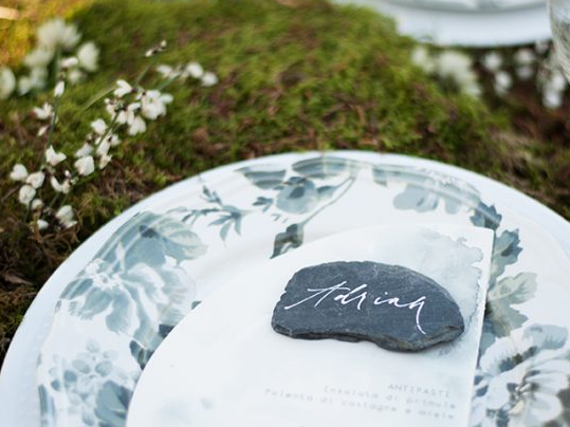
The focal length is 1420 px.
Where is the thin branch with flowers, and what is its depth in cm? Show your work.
Pixel: (102, 129)
Opposite edges: (25, 209), (165, 42)
Size in pixels = √((165 − 25)² + (209 − 42)²) = 218 px
True size ≈ 11.3 cm
Distance from the camera = focal length × true size ÷ size in pixels = 1420 × 11.3 ÷ 218 = 73.6 cm
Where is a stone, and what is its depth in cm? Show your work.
Pixel: (367, 307)
Opposite edges: (278, 300), (460, 313)
Size in pixels = √((460 − 278)² + (313 − 300)²) = 182 px
True size ≈ 8.1 cm
Distance from the camera = focal length × true size ÷ size in pixels = 1420 × 8.1 ÷ 182 = 63.2 cm
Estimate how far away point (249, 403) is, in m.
0.602
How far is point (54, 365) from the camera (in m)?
0.609
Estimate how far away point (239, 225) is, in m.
0.673
